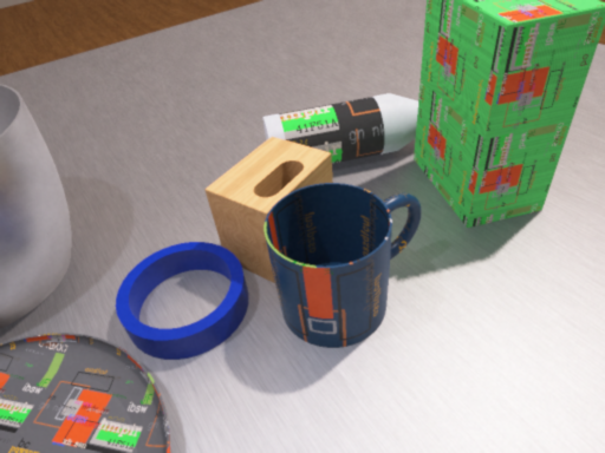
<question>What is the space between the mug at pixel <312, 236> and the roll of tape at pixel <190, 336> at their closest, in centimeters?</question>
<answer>2.5 centimeters.</answer>
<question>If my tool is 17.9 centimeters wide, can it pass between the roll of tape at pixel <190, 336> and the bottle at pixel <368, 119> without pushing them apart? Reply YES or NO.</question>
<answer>NO.</answer>
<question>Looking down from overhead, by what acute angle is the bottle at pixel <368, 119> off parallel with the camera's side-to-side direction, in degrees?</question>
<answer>12 degrees.</answer>
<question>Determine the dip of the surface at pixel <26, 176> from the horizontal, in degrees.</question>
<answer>88 degrees.</answer>
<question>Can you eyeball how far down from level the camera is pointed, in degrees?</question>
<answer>42 degrees.</answer>
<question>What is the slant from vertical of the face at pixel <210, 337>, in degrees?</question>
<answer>0 degrees.</answer>
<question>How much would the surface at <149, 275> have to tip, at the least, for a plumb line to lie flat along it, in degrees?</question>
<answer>1 degree.</answer>
